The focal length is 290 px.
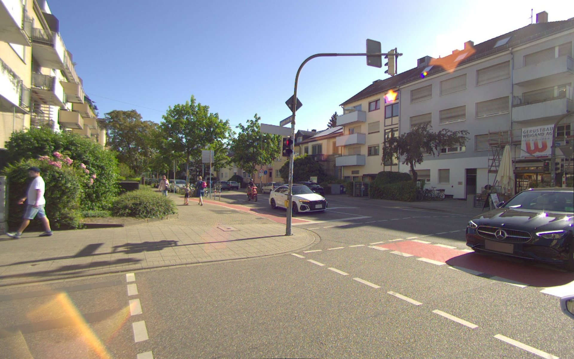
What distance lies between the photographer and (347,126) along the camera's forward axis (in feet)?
136

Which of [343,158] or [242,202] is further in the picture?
[343,158]

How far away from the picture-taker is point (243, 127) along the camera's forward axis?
42221 mm

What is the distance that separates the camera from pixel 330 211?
14.7m

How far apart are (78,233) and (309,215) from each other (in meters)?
8.98

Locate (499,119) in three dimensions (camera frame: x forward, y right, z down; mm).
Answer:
(24612, 17593, -5006)

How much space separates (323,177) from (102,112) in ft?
166

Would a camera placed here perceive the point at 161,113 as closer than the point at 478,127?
No

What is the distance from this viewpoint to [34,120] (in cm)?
1865

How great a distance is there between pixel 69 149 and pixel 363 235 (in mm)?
9556

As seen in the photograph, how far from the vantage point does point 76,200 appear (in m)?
9.61

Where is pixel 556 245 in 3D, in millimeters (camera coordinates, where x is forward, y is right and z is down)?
(5380, 4878, 1122)

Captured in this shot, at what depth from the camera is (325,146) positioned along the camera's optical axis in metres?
44.8

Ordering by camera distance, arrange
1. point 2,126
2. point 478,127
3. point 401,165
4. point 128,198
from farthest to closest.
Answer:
point 401,165 → point 478,127 → point 2,126 → point 128,198

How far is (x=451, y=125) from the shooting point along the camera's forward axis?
28173mm

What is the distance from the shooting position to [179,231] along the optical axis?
8317mm

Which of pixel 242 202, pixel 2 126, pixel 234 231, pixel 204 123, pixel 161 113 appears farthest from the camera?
pixel 204 123

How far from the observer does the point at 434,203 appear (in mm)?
20798

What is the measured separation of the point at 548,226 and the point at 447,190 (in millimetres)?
25317

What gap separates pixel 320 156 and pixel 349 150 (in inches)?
223

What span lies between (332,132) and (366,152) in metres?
7.83

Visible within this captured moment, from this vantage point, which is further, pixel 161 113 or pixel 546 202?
pixel 161 113

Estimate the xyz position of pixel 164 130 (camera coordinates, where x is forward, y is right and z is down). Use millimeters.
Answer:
(30408, -12840, -5102)
